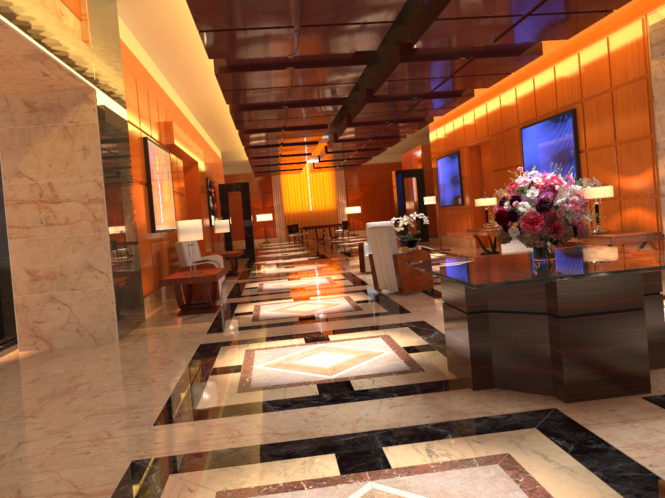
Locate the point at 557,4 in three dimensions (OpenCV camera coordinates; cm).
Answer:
(248, -244, 633)

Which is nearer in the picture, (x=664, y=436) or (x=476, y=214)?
(x=664, y=436)

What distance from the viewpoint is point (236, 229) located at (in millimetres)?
30393

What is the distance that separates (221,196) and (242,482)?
1672 cm

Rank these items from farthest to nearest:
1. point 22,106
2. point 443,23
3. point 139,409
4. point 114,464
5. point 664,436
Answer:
point 443,23, point 22,106, point 139,409, point 114,464, point 664,436

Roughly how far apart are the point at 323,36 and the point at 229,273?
7.35 metres

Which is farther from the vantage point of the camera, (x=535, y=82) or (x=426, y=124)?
(x=426, y=124)

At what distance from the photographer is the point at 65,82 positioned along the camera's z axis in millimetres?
5780

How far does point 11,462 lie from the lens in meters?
3.09

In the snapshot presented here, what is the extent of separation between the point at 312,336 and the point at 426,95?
7038mm

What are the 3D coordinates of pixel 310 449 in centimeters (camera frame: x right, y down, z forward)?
(-11, 114, 292)

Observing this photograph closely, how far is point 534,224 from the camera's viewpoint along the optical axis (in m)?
3.65

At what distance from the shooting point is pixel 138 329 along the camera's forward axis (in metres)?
6.90

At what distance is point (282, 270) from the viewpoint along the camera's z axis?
1316 cm

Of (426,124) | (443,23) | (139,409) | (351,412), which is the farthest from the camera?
(426,124)

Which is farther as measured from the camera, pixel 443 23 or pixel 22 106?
pixel 443 23

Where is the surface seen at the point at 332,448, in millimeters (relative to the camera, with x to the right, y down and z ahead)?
(2, 1125, 2907)

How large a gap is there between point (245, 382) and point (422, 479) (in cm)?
203

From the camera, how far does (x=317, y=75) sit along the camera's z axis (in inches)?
340

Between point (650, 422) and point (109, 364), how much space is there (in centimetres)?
428

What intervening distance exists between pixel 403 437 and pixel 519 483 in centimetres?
71

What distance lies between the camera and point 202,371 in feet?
15.3

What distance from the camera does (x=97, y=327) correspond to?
245 inches
